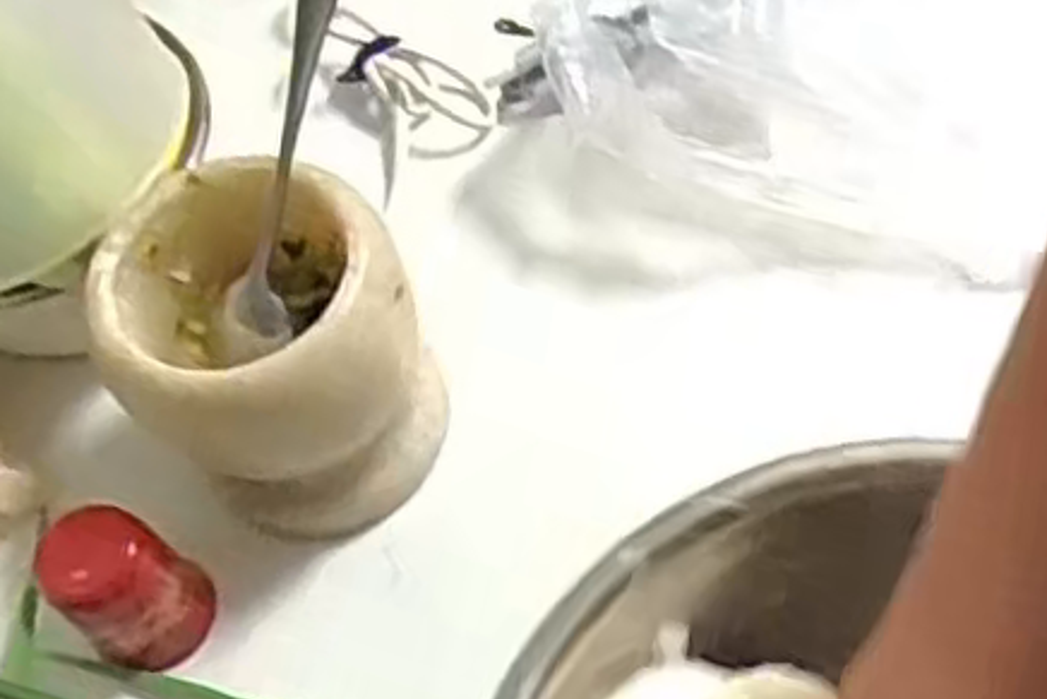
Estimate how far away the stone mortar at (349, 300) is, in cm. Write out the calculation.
Edges: (267, 157), (267, 531)
Real size ≈ 13.6 cm
Apparent size = 531 - 157 = 374 px
Focal length ≈ 1350 px
Depth = focal length × real size / apparent size = 1350 × 13.6 / 374 = 49.1 cm
